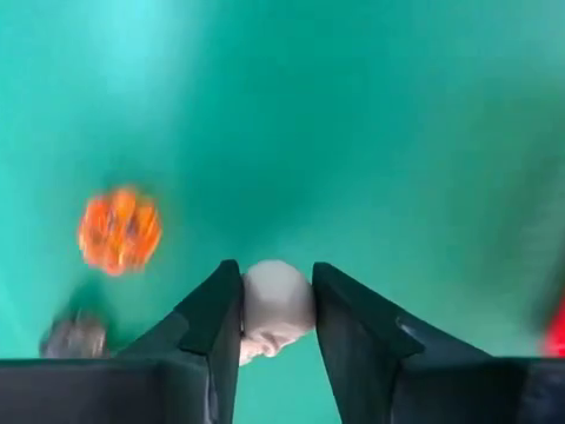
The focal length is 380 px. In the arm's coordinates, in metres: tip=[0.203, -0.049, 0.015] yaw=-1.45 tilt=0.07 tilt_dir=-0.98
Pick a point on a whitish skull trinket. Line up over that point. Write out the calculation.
Whitish skull trinket: at (276, 302)
Where the gripper would land: (277, 282)
Offset right in the picture ≈ -0.003 m
Offset up in the picture ≈ 0.003 m
Picture right, in the arm's axes = (cos(yaw), sin(yaw)) = (cos(-1.45), sin(-1.45)) = (0.121, -0.993)
Picture up, in the arm's axes = (-sin(yaw), cos(yaw)) = (0.993, 0.121)
Move = offset right × picture right + offset up × picture up = -0.003 × (0.121, -0.993) + 0.003 × (0.993, 0.121) = (0.003, 0.003) m
Target = tip + move = (0.203, -0.049) + (0.003, 0.003) = (0.206, -0.046) m
Distance to move = √(0.003² + 0.003²) = 0.004 m
Lined up before moving (within 0.02 m)? 0.004 < 0.02, so yes
